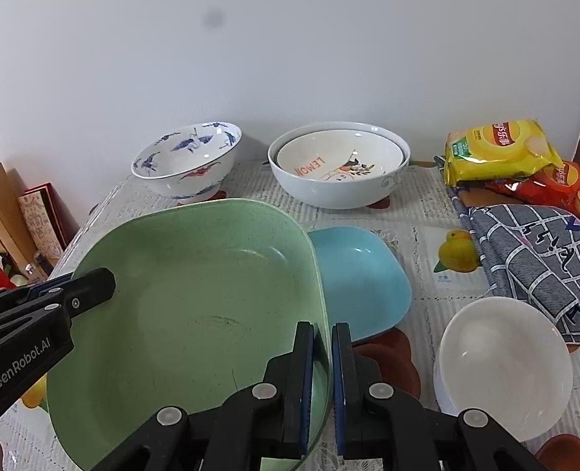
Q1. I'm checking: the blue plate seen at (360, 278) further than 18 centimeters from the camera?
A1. yep

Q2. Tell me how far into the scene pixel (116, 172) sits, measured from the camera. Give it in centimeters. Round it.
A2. ~60 centimeters

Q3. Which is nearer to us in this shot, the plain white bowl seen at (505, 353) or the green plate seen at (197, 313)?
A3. the green plate

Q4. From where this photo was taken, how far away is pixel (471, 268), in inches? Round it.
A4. ~12 inches

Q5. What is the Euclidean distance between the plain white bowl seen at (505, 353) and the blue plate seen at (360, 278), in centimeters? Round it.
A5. ~17 centimeters

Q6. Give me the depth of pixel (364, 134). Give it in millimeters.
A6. ~460 millimeters

